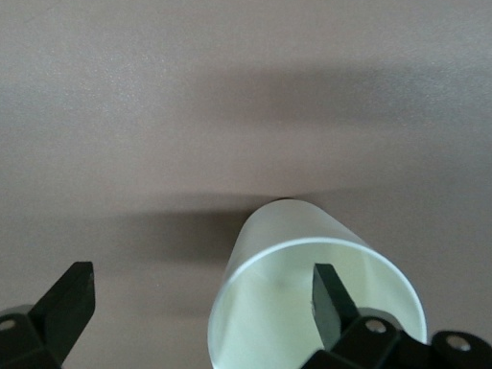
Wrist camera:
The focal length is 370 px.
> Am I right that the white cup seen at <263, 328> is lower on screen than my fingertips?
yes
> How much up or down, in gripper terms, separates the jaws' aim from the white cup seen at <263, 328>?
down: 2.7 cm
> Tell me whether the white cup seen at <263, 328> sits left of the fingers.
no
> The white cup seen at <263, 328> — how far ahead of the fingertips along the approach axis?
1.0 cm
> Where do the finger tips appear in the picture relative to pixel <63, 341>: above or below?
above
